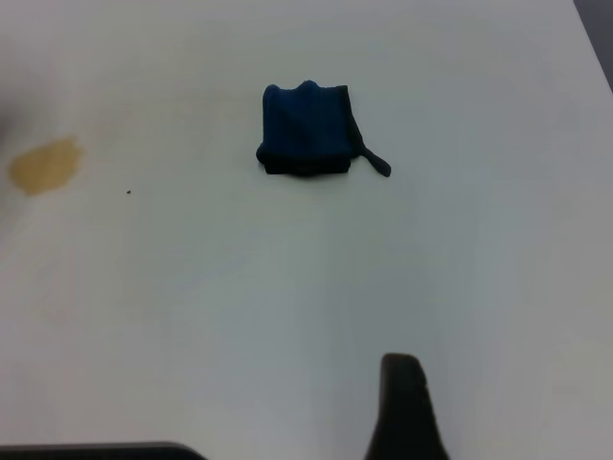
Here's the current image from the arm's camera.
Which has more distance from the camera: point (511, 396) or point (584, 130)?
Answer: Point (584, 130).
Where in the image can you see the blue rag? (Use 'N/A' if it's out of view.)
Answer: (306, 129)
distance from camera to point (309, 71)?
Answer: ~66.3 cm.
